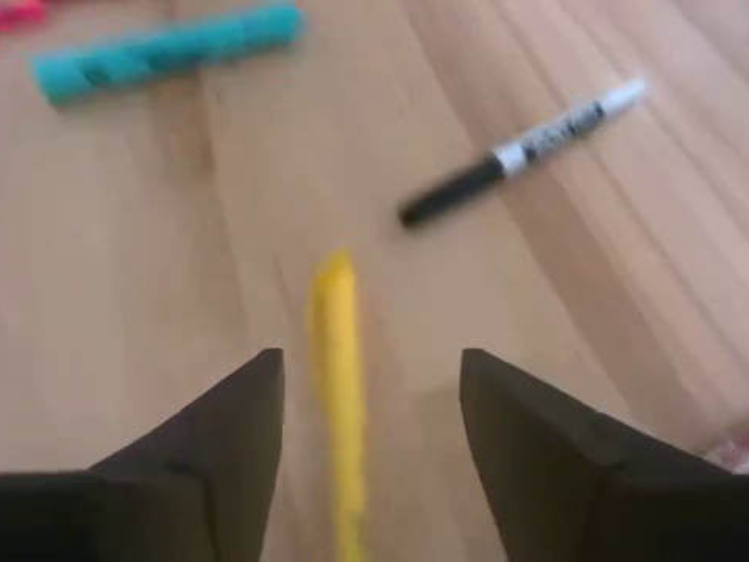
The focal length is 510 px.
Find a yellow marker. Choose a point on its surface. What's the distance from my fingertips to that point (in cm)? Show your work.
Where the fingertips would meet: pixel (377, 371), depth ≈ 10.9 cm
Yellow marker: pixel (334, 322), depth ≈ 17.7 cm
Forward = object depth - fingertip depth = 17.7 - 10.9 = 6.8 cm
Right of the fingertips ≈ -0.8 cm
Down from the fingertips ≈ -0.5 cm
Straight-line distance = sqrt(forward^2 + right^2 + down^2) = sqrt(6.8^2 + (-0.8)^2 + (-0.5)^2) = 6.9 cm
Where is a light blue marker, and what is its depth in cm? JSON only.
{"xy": [133, 60], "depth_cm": 21.9}
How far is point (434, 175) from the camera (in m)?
0.21
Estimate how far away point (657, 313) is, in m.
0.18
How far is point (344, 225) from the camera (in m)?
0.20
